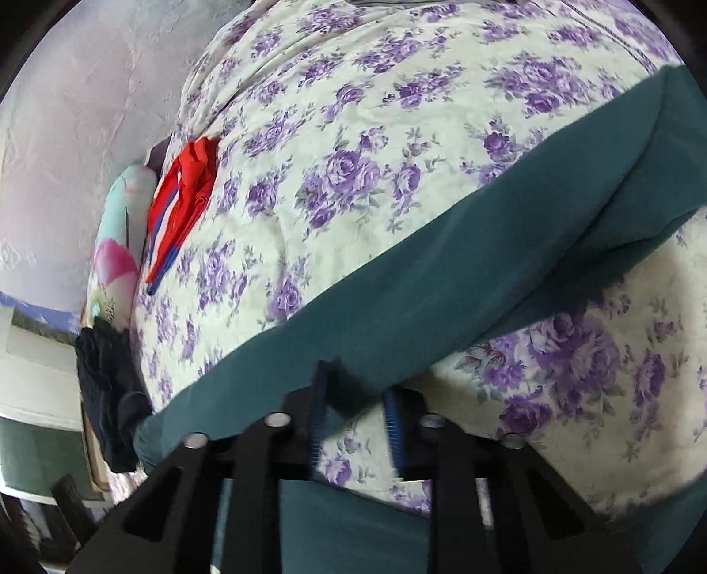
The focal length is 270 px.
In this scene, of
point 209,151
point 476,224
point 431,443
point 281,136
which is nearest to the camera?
point 431,443

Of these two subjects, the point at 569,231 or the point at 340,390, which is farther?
the point at 340,390

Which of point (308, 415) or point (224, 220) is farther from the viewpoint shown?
point (224, 220)

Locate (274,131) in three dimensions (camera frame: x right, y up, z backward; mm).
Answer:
(-85, 179, -239)

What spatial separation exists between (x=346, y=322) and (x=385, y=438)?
5.9 centimetres

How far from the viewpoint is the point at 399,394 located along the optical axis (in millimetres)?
97

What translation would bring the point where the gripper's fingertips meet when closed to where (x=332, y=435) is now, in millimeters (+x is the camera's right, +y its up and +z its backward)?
(-13, -36, -5)

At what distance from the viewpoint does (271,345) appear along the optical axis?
0.149 meters

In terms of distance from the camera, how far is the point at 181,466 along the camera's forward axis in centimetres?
5.5

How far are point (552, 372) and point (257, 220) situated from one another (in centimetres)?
22.3

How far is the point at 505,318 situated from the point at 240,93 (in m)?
0.448

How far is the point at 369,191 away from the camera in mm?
151

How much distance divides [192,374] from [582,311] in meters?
0.298

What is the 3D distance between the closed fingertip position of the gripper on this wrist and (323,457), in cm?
5.4

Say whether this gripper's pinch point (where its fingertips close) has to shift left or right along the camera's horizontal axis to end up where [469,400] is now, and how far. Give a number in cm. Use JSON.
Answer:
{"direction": "right", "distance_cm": 4.7}

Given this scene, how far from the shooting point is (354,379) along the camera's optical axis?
0.119m

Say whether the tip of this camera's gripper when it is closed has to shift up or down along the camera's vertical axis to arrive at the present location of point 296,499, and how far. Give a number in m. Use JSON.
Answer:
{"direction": "down", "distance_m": 0.082}

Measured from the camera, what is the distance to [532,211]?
8.5 cm

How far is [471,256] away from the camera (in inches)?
3.87

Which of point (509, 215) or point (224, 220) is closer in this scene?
point (509, 215)

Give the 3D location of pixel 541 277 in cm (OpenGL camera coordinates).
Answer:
(7.1, 0.9, -8.5)

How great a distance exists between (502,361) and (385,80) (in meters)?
0.218

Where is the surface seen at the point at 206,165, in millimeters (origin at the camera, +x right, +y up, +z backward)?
(-207, 189, -307)

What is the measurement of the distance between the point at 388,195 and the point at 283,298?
9.2 cm

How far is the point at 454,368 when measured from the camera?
0.355ft

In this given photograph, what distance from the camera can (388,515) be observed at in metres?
0.103

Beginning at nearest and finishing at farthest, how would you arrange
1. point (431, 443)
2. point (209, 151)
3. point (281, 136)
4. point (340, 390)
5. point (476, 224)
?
point (431, 443)
point (476, 224)
point (340, 390)
point (281, 136)
point (209, 151)
